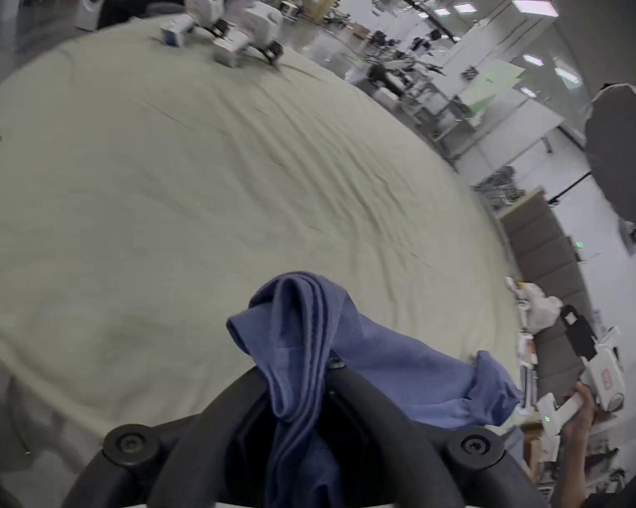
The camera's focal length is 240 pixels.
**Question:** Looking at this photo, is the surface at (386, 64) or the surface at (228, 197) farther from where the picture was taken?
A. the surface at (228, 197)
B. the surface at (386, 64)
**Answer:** B. the surface at (386, 64)

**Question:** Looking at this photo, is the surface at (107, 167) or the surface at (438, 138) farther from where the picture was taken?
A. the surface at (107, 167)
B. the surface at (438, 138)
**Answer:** B. the surface at (438, 138)

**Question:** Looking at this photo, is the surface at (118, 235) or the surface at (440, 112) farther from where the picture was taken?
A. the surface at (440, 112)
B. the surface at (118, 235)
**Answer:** A. the surface at (440, 112)

